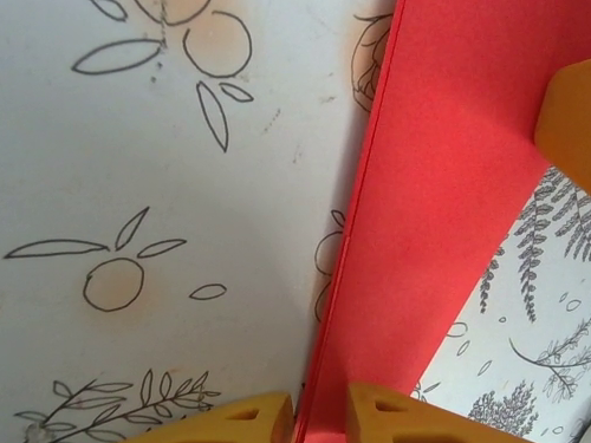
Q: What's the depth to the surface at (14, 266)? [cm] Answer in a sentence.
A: Looking through the camera, the surface at (14, 266) is about 5.9 centimeters away.
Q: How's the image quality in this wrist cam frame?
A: It's a bit soft and low-res, but the main shapes and line drawings are still readable.
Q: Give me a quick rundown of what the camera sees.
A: A flat red item with a straight edge runs diagonally across a white surface printed with line drawings of leaves, branches and round fruit. Yellow-orange gripper parts show at the bottom edge, and another orange piece pokes in from the right.
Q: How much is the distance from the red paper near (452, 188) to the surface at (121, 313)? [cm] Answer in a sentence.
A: The surface at (121, 313) lies at a distance from the red paper near (452, 188) of about 6.4 centimeters.
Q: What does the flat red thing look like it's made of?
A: Paper or thin card
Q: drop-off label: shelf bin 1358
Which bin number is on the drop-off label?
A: Bin 1358
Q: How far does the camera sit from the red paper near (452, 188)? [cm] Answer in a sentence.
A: The red paper near (452, 188) is at a depth of 9.0 centimeters.
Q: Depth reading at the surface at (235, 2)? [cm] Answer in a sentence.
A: The distance between the camera and the surface at (235, 2) comes out to 6.4 centimeters.
